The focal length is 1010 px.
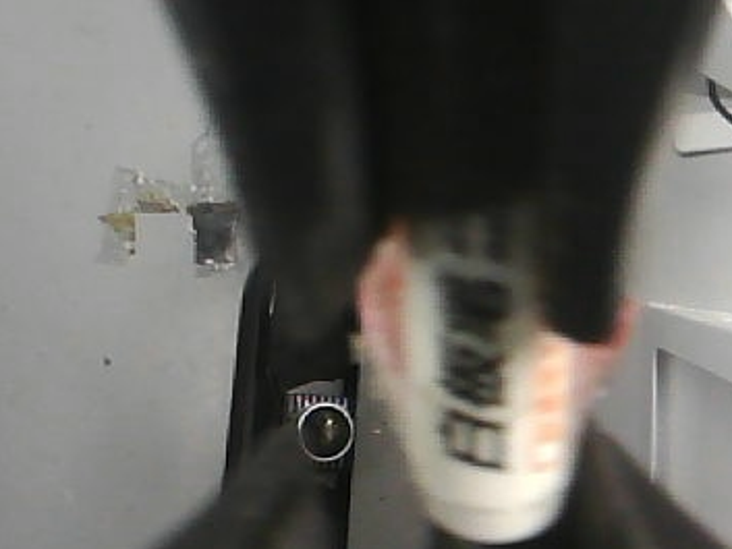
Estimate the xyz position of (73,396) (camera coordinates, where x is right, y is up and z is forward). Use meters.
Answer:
(-0.278, -0.117, 1.004)

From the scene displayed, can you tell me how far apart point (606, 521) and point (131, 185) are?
0.99 metres

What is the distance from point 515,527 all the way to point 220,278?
3.164 ft

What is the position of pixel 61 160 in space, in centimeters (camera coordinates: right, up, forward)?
(-29.9, 11.3, 103.3)

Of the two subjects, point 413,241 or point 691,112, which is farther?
point 691,112

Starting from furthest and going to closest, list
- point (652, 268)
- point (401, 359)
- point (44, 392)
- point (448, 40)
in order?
1. point (44, 392)
2. point (652, 268)
3. point (401, 359)
4. point (448, 40)

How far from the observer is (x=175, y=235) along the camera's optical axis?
3.436 ft

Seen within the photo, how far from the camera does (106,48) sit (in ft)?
3.48

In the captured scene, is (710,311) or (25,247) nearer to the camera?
(710,311)

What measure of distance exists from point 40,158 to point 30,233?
0.245 ft

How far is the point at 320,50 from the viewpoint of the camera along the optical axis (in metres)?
0.07

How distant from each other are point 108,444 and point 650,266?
62.8 centimetres

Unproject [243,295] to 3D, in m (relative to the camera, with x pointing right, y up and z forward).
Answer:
(-0.124, -0.021, 1.047)

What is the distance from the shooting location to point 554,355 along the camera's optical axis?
8.7 centimetres

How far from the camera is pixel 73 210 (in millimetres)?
1029

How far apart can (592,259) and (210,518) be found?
1.88 inches

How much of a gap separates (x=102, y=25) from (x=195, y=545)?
3.408 feet

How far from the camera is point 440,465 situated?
0.10 meters

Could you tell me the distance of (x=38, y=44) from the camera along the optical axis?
1045 mm

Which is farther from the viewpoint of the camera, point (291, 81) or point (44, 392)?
point (44, 392)

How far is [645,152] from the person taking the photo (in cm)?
6.4

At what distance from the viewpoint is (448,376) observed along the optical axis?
0.09 meters

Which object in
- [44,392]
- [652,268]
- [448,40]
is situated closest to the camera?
[448,40]
